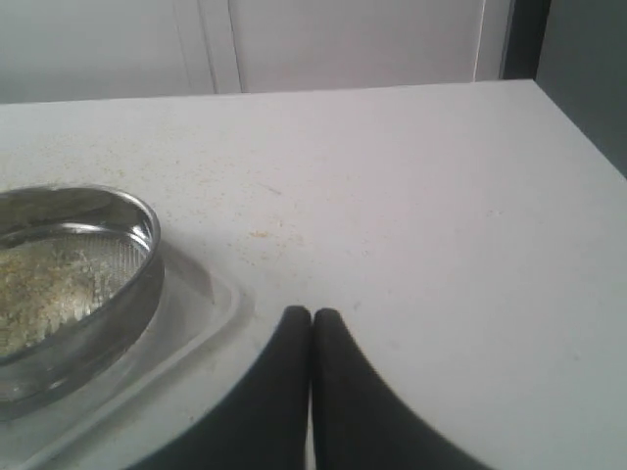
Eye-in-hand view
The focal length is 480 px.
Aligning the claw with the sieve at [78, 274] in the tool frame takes 173 mm to the left and 99 mm down.
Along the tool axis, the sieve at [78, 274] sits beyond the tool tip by 229 mm.
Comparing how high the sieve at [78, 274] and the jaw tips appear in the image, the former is higher.
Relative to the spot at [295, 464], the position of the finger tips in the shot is higher.
